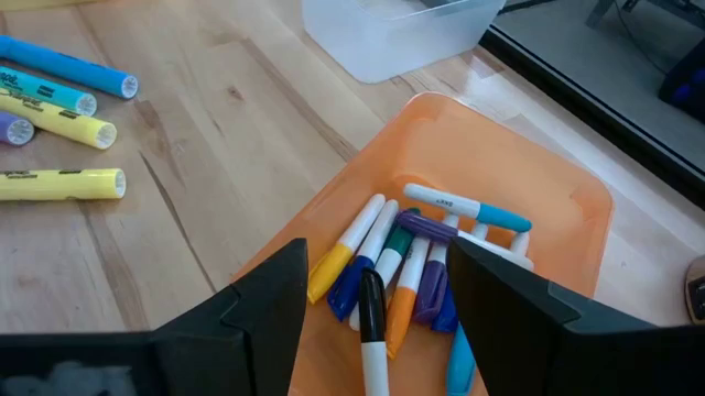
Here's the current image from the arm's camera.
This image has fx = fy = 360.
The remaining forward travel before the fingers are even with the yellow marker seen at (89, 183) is 10.5 cm.
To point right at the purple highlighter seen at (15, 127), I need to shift 22.7 cm to the left and 1.8 cm up.
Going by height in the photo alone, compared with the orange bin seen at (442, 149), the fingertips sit lower.
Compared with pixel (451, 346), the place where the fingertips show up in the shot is higher.
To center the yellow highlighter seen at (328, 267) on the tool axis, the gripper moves 2.4 cm to the left and 5.4 cm down.
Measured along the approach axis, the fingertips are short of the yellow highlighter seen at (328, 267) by 8.3 cm.
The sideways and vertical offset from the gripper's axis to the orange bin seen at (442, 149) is 5.2 cm to the right and 0.0 cm up.
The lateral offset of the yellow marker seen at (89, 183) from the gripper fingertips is 16.6 cm to the left.
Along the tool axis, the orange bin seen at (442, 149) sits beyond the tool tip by 14.9 cm.
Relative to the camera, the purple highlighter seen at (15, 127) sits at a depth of 22.9 cm.
